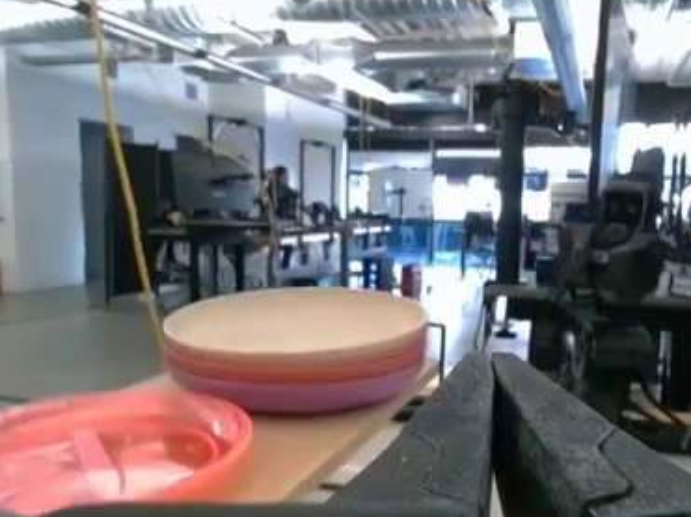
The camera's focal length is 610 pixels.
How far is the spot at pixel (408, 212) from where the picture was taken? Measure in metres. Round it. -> 5.25 metres.
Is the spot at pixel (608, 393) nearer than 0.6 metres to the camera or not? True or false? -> False.
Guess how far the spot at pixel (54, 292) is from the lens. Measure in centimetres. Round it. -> 648 centimetres.
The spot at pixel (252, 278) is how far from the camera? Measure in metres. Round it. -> 5.02 metres.
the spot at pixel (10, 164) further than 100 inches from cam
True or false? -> True.
